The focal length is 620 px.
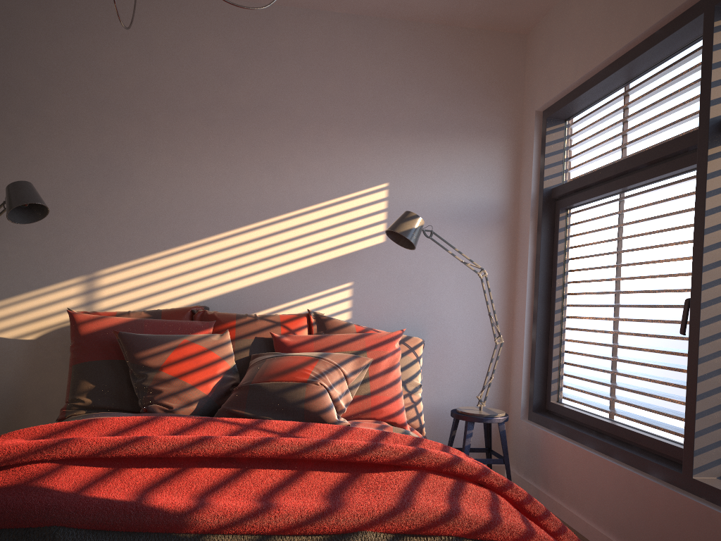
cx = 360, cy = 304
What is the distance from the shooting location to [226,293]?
3.83m

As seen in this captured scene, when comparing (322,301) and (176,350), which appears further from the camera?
(322,301)

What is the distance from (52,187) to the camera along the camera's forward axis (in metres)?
3.68

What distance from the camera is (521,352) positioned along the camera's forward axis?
12.9ft

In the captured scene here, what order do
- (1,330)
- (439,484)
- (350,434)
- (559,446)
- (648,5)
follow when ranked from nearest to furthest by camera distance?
(439,484)
(350,434)
(648,5)
(559,446)
(1,330)

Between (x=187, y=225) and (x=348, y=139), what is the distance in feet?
3.72

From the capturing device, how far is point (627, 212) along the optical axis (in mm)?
3151

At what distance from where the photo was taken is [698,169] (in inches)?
96.2

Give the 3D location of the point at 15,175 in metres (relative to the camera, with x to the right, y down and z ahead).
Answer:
(-2.02, -0.76, 3.65)

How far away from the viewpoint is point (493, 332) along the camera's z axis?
3.67 m

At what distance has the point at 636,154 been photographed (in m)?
2.98

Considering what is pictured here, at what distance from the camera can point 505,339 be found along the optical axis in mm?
4088

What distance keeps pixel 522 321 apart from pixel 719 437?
1.63 m

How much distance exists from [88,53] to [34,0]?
42 cm

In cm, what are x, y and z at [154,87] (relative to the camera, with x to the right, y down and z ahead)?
(-124, -131, 377)

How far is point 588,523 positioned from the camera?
3012mm

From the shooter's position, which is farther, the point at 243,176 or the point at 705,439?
the point at 243,176

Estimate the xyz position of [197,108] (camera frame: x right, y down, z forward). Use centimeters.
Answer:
(-99, -120, 380)

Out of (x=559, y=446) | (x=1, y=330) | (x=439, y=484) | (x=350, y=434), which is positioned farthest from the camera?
(x=1, y=330)

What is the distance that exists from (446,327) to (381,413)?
1.10m

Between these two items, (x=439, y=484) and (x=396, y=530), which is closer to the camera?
(x=396, y=530)

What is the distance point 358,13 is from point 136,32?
4.46 feet

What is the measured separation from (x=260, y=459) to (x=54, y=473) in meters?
0.59
